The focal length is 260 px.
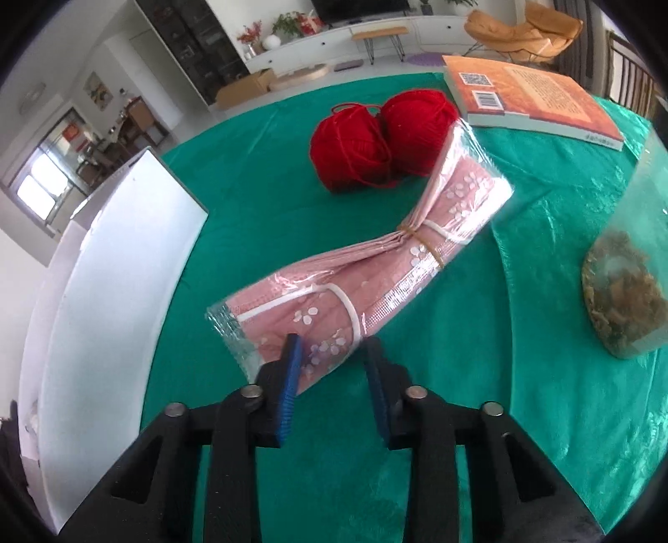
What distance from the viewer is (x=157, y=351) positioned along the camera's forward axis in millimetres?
161

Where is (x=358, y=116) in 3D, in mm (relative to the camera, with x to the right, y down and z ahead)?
(16, -96, 133)

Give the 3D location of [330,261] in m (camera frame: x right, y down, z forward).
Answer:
(0.000, -0.007, 0.109)

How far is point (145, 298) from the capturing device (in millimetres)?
181

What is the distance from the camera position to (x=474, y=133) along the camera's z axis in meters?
0.158

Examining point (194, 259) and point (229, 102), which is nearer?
point (194, 259)

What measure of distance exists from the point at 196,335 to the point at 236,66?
10.316 feet

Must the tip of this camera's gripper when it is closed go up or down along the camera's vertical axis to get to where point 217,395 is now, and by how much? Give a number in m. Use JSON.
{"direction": "down", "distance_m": 0.032}

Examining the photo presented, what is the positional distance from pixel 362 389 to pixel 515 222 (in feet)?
0.397

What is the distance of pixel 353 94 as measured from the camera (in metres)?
0.252

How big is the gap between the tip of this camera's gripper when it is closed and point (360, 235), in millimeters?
65

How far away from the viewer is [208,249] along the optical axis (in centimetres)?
19.2

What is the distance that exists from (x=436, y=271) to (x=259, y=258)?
0.362 feet

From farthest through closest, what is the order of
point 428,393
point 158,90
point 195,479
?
1. point 158,90
2. point 428,393
3. point 195,479

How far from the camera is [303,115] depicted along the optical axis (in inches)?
10.14

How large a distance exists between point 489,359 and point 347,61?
2.661 m

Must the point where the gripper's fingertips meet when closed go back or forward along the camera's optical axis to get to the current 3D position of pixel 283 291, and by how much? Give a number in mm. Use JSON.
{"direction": "back", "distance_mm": 21}

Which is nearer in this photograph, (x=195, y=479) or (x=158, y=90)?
(x=195, y=479)

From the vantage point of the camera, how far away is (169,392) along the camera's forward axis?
5.47 inches

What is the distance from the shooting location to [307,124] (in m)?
0.241

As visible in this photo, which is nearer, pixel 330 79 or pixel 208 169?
pixel 208 169

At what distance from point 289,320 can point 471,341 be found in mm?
80

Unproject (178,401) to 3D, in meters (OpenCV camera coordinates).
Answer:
(-0.100, 0.082, 0.134)

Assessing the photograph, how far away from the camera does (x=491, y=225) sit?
0.397ft

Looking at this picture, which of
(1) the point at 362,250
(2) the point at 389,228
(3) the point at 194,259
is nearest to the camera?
(1) the point at 362,250

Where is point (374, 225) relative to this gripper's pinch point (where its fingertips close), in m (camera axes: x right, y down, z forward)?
(0.024, -0.066, 0.018)

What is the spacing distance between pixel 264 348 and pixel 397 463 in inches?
3.04
